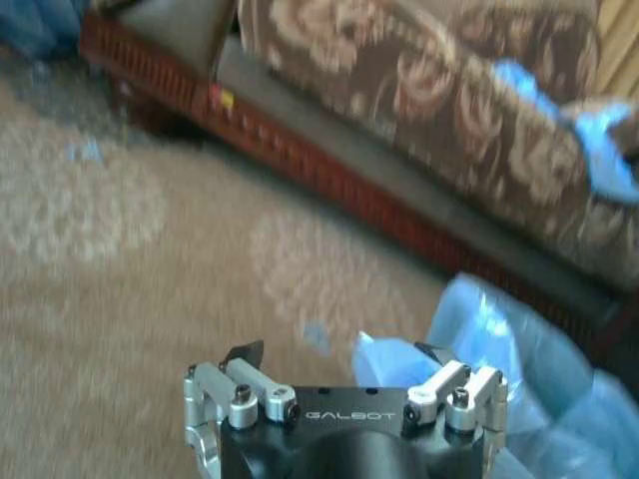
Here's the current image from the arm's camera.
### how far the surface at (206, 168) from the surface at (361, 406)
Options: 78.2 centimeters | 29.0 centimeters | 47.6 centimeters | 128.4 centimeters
78.2 centimeters

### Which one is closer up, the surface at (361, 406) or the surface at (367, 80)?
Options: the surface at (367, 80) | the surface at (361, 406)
the surface at (361, 406)

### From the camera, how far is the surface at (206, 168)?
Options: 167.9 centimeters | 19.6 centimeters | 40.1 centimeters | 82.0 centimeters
82.0 centimeters

